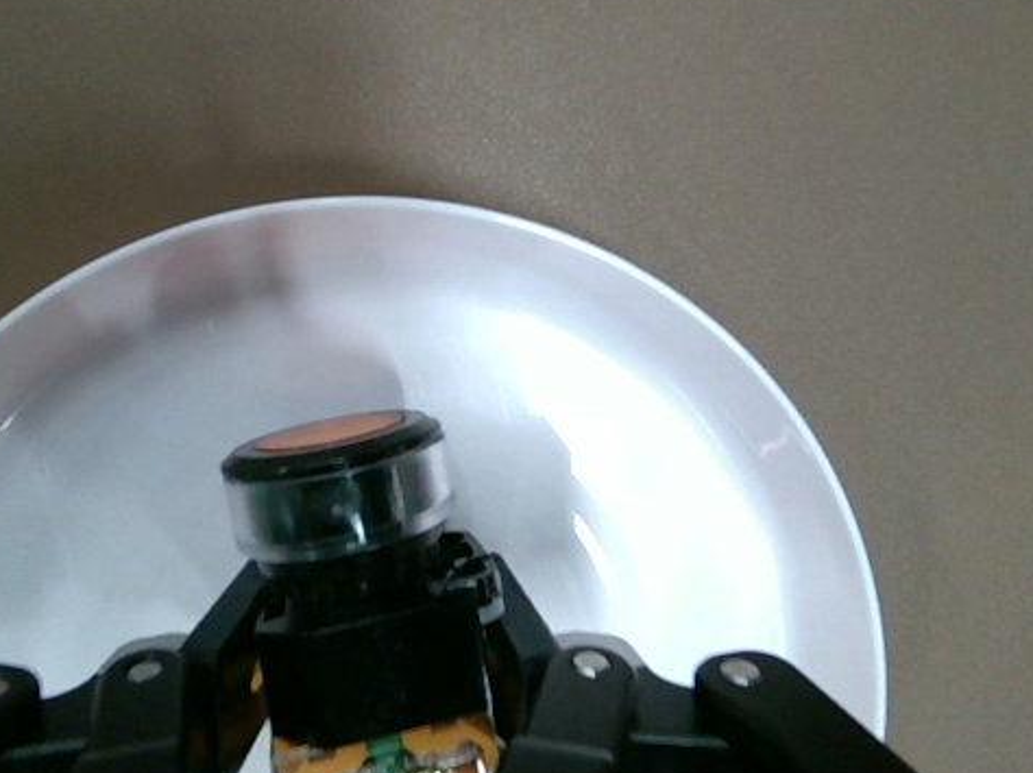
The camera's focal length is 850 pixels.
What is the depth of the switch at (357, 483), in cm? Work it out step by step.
True size ~ 3.4 cm
Edge pixels: (230, 509), (448, 466)
Apparent size = sqrt((448 - 230)**2 + (509 - 466)**2) = 222 px
Depth = focal length * true size / apparent size = 850 * 3.4 / 222 = 13.0 cm
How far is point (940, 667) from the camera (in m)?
0.169
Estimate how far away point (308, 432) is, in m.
0.136
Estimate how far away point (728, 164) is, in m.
0.155
